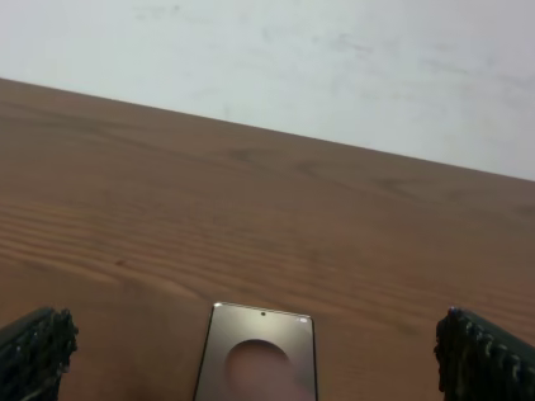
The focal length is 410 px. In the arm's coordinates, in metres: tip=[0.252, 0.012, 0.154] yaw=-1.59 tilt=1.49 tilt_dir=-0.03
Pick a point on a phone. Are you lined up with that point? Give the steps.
Phone: pixel (261, 362)
Spot straight below the gripper: below the picture
Offset right in the picture ~ 0.034 m
Offset up in the picture ~ 0.113 m
Picture right, in the arm's axes = (cos(yaw), sin(yaw)) = (cos(-1.59), sin(-1.59)) = (-0.019, -1.000)
Picture up, in the arm's axes = (-sin(yaw), cos(yaw)) = (1.000, -0.019)
Move = offset right * picture right + offset up * picture up = 0.034 * (-0.019, -1.000) + 0.113 * (1.000, -0.019) = (0.112, -0.036) m
Target = tip + move = (0.252, 0.012) + (0.112, -0.036) = (0.364, -0.024) m
Length of the move = sqrt(0.112**2 + (-0.036)**2) = 0.118 m
Lined up (within 0.02 m)? 0.118 >= 0.02, so no
